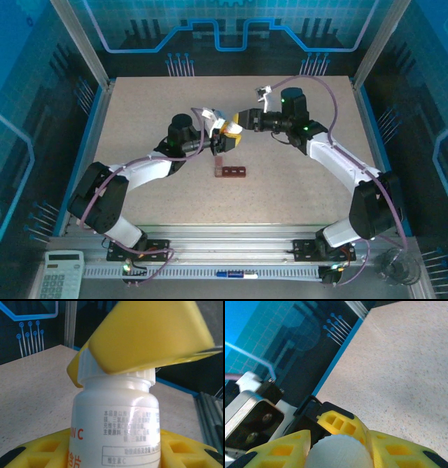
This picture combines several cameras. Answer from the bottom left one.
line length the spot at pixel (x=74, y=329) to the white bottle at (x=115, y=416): 76.2 centimeters.
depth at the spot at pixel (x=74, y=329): 72.3 centimeters.
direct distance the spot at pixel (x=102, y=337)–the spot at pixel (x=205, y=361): 66.5 centimeters.
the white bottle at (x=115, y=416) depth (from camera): 5.5 centimeters.
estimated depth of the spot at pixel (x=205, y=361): 57.1 centimeters.
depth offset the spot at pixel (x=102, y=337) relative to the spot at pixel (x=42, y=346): -57.9 centimeters.
